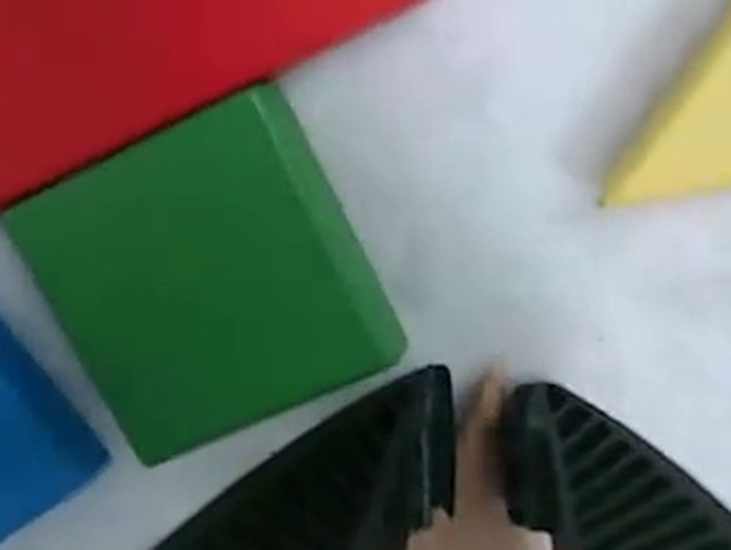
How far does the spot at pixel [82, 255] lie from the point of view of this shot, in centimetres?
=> 12.4 centimetres.
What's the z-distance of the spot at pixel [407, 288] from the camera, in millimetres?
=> 126 millimetres.
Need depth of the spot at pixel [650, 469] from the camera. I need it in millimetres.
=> 103 millimetres.
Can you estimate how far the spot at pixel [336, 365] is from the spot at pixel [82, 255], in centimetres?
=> 3.3 centimetres.
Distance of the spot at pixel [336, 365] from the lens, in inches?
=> 4.8 inches.
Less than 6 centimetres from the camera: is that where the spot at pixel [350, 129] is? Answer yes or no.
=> No.
